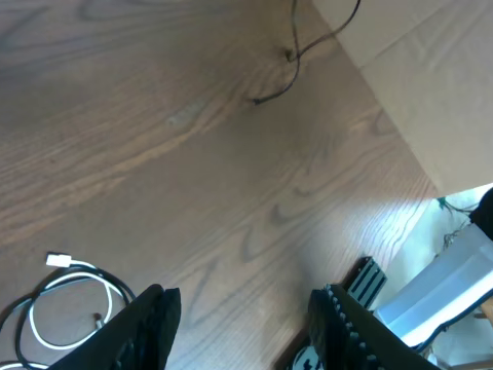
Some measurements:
Question: How far to the left or right of where the gripper is pointing is the small white plug in centimetres?
Answer: 23.7 cm left.

Question: What's the camera depth reading for the small white plug in centimetres?
Answer: 42.3 cm.

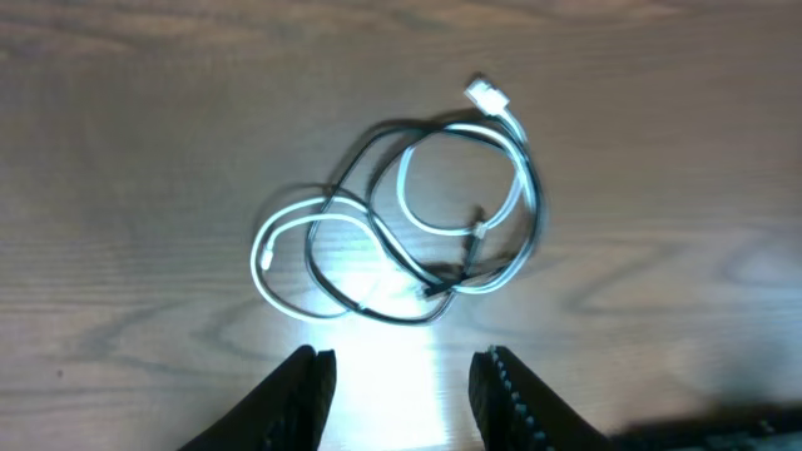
Question: How far to the left or right of where the gripper is pointing is the small white plug at (483,93) in centimetres?
Answer: 5.6 cm right.

Question: What's the camera depth reading for the small white plug at (483,93) in centimetres?
Answer: 28.6 cm.

